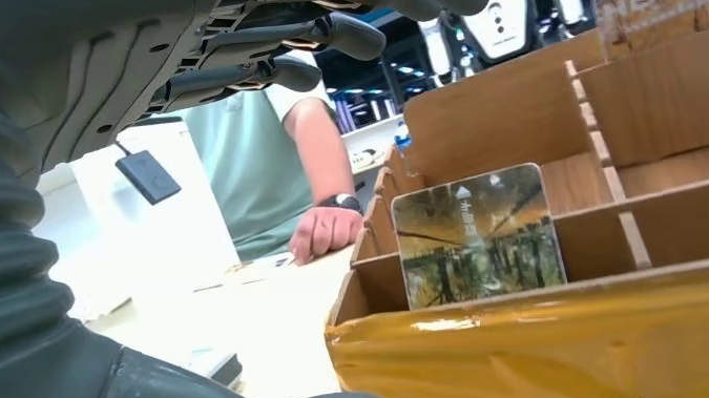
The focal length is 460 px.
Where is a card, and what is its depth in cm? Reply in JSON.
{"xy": [472, 225], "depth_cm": 15.7}
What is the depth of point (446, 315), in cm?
13.6
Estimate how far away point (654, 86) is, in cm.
20.8
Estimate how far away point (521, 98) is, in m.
0.25
